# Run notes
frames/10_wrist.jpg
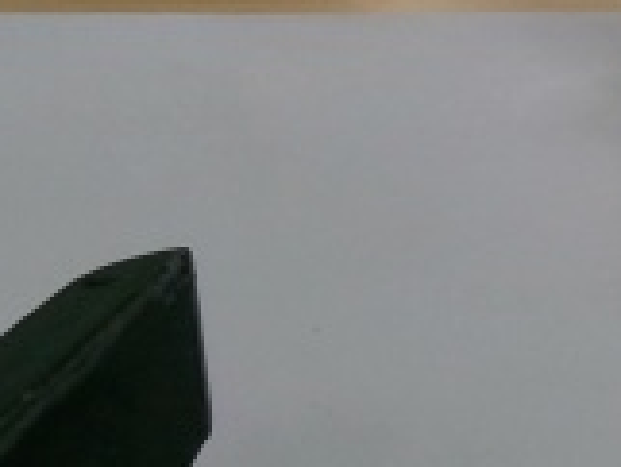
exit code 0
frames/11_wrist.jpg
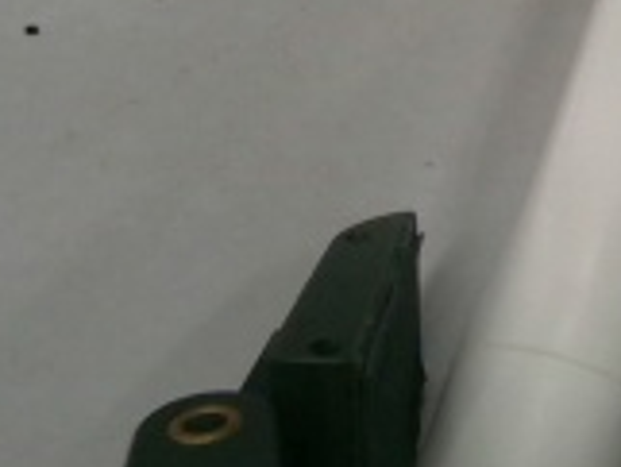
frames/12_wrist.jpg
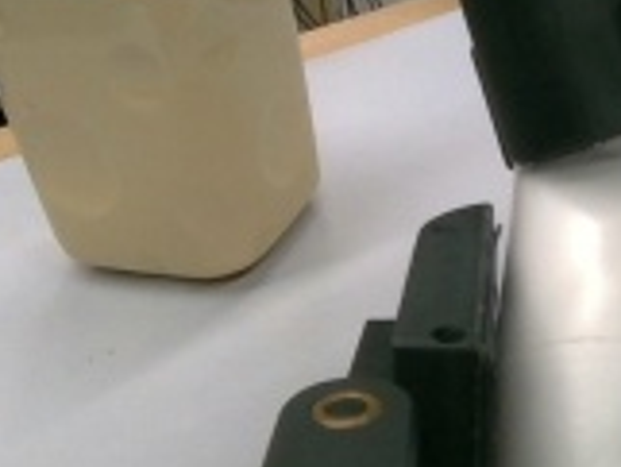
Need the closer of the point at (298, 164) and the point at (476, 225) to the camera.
point at (476, 225)
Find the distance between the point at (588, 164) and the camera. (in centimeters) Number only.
9.0
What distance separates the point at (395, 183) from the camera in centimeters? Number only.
36.1
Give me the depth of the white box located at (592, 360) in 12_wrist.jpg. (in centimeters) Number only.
7.4
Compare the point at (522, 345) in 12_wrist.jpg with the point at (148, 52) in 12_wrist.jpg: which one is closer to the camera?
point at (522, 345) in 12_wrist.jpg
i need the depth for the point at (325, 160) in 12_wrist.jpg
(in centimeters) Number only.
38.9
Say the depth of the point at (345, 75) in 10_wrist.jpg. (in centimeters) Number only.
40.8
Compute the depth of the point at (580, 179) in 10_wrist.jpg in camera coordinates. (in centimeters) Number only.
34.2
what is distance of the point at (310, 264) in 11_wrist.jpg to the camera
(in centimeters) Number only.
12.0
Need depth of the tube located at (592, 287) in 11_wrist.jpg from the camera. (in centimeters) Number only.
8.8
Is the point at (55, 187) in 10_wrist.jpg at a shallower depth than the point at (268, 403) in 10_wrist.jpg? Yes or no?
no
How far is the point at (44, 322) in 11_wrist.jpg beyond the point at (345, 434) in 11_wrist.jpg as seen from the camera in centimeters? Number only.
5.4
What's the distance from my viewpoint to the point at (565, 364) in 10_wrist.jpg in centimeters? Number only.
25.2
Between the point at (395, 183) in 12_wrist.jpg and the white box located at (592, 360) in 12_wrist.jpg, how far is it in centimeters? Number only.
28.9
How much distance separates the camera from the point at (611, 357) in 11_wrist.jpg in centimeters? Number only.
8.5
